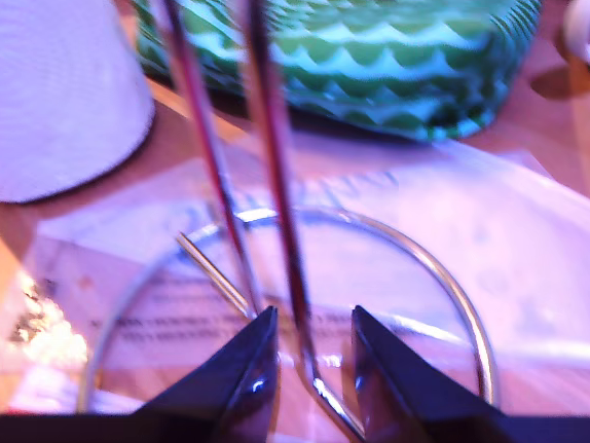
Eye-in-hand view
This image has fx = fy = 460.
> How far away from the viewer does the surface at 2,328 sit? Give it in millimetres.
180 mm
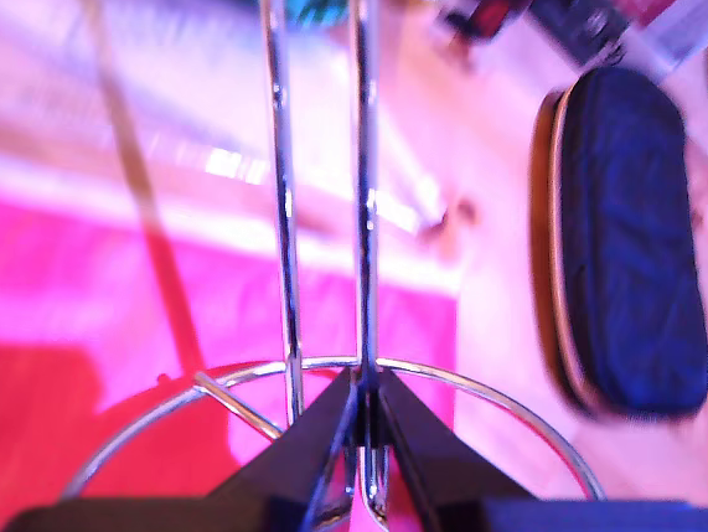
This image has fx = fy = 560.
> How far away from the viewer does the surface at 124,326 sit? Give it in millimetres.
248 mm
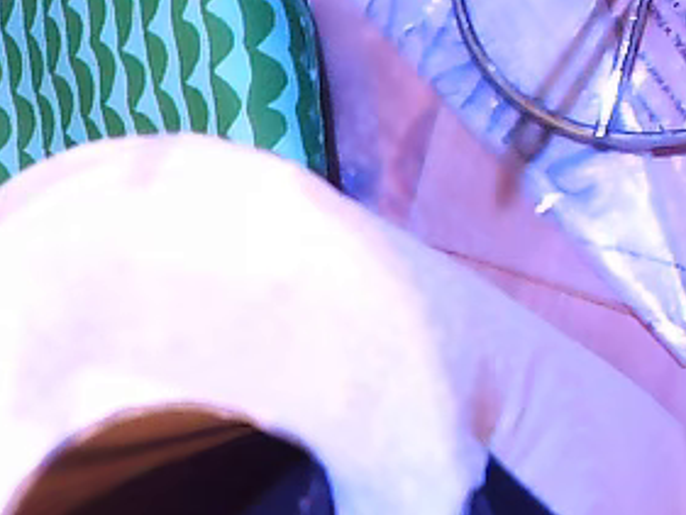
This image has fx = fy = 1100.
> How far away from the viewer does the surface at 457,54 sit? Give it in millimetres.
359 mm
